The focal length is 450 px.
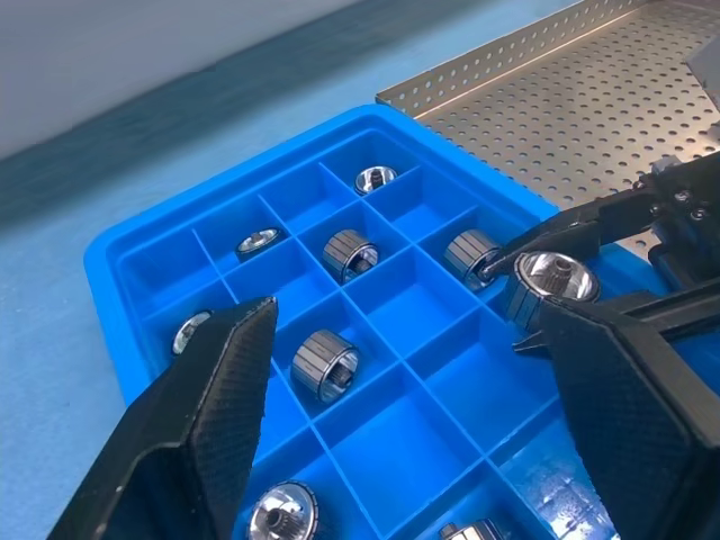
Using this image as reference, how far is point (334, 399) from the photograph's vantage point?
22.4 cm

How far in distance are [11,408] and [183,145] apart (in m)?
0.28

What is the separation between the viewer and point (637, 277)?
0.20 meters

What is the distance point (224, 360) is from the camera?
7.2cm

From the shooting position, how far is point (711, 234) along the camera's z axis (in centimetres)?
16.8

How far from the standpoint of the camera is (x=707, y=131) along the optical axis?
346mm

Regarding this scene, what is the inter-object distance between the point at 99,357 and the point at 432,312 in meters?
0.22

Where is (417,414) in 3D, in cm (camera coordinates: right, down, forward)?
(2.9, 7.1, 21.9)

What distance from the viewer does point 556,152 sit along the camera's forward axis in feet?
1.17

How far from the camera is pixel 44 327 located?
30.9 centimetres

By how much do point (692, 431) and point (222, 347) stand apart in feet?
0.23

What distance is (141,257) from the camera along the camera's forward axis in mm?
280

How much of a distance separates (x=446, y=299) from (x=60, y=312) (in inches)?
10.89

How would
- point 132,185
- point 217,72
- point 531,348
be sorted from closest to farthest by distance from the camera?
point 531,348 < point 132,185 < point 217,72

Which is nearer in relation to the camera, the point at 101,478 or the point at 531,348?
the point at 101,478

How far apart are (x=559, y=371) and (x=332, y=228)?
0.675 ft

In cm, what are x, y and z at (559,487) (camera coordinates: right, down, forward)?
(8.8, 9.4, 19.0)

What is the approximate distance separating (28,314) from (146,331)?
0.15 m

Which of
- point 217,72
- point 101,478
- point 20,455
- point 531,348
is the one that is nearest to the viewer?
point 101,478

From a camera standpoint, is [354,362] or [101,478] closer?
[101,478]

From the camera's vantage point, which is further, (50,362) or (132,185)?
(132,185)

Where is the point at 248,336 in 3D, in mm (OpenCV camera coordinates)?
(-21, 12, 83)

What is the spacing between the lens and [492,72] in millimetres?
435
